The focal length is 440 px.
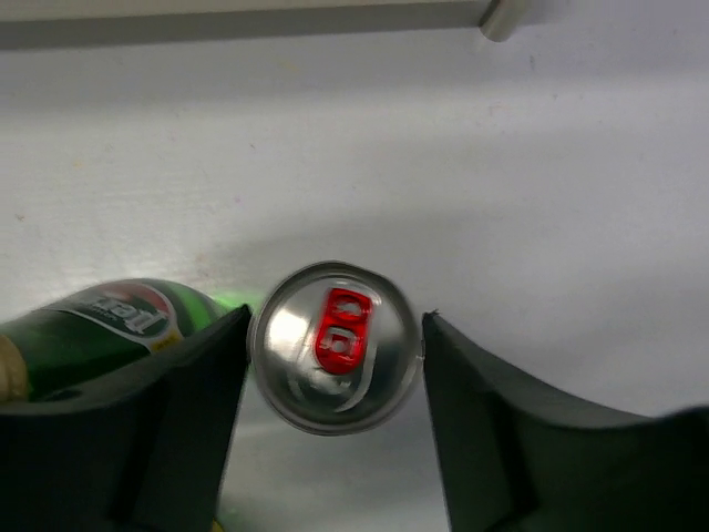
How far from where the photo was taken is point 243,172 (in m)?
0.266

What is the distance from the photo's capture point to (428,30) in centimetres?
29.6

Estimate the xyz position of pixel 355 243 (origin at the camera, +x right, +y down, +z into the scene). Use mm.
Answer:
(1, -16, 269)

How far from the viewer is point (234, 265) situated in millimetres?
258

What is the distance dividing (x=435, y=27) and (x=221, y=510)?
333 millimetres

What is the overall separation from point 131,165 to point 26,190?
0.060 m

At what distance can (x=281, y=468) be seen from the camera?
24.5 centimetres

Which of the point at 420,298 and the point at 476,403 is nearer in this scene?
the point at 476,403

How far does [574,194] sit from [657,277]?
80 mm

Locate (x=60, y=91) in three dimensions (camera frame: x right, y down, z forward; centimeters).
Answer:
(-17.7, -10.7, 25.9)

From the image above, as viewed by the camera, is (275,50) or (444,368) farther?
(275,50)

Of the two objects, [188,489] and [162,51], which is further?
[162,51]

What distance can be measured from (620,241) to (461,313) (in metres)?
0.126

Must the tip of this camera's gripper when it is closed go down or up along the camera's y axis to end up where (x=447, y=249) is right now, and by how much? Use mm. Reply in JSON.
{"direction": "up", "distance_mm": 30}

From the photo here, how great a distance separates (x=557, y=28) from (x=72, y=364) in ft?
1.175

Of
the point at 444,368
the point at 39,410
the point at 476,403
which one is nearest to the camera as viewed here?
the point at 39,410

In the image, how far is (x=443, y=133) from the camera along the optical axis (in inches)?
11.29

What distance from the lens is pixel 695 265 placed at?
0.297 m

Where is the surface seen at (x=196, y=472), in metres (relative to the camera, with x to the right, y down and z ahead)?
(-0.036, 0.048, 0.100)

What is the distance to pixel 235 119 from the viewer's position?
270mm

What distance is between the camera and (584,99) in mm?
305

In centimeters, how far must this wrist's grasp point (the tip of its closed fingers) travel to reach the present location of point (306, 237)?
12.4

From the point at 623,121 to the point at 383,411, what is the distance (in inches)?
11.59

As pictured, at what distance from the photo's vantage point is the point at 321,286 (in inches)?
5.12

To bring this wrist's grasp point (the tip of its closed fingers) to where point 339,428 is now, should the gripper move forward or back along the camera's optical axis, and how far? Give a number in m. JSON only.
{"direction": "back", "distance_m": 0.022}

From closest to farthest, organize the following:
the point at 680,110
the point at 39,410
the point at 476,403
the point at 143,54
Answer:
the point at 39,410, the point at 476,403, the point at 143,54, the point at 680,110

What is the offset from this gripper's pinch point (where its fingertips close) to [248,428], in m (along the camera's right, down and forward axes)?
(-0.053, 0.073, 0.097)
